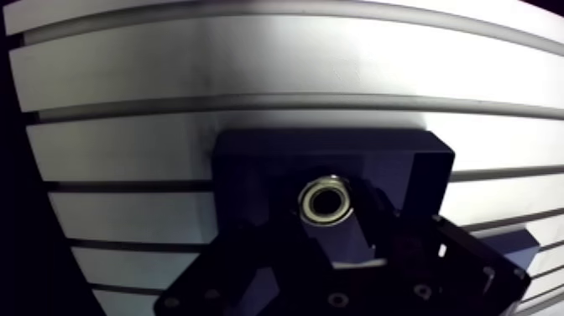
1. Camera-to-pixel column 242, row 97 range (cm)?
around 17 cm
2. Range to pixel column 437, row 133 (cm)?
around 18 cm
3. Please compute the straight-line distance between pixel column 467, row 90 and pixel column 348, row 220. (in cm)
around 11 cm
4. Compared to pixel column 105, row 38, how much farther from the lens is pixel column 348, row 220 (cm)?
around 5 cm
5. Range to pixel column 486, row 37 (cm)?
around 15 cm
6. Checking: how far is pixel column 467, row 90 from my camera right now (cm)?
around 16 cm
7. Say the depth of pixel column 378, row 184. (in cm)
around 18 cm
